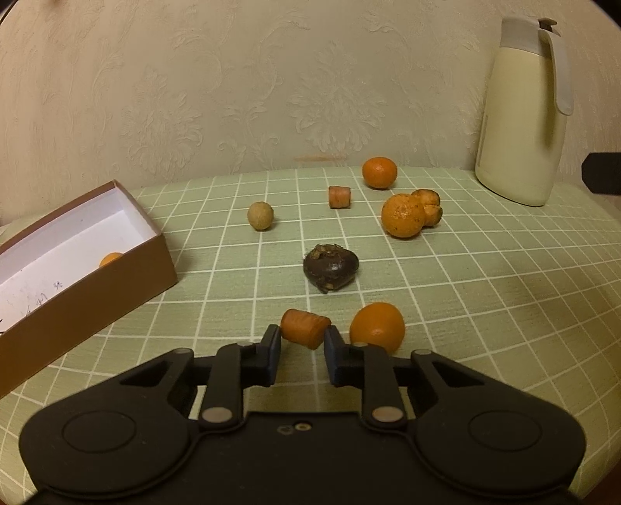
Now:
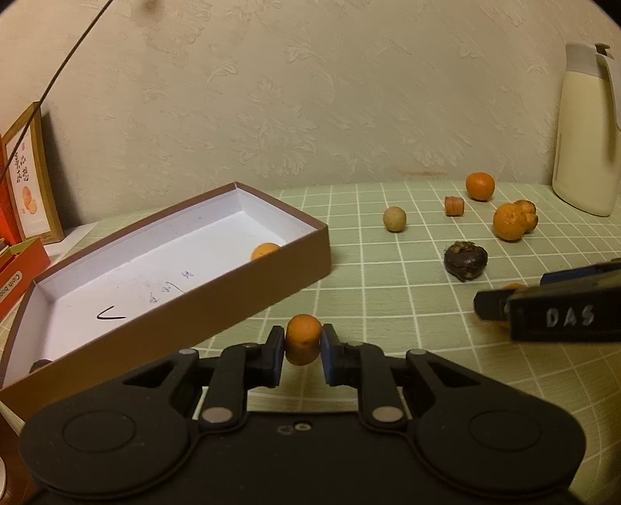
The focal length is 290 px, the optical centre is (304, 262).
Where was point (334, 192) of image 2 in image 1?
[215, 185]
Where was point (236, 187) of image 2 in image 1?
[115, 185]
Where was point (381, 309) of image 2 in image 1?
[215, 329]
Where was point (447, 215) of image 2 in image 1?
[331, 207]
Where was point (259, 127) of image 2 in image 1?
[146, 119]
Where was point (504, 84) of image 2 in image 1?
[422, 61]
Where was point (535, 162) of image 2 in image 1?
[456, 145]
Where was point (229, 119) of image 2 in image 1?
[117, 112]
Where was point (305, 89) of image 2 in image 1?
[191, 75]
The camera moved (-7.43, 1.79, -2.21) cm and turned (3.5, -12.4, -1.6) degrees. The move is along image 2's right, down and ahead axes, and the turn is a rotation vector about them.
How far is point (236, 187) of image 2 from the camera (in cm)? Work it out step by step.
Same point in image 1: (115, 185)
Lens distortion: too large to triangulate
Depth ≈ 36.6 cm
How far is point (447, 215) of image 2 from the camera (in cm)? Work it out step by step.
Same point in image 1: (331, 207)
Lens distortion: too large to triangulate
Depth ≈ 29.7 cm
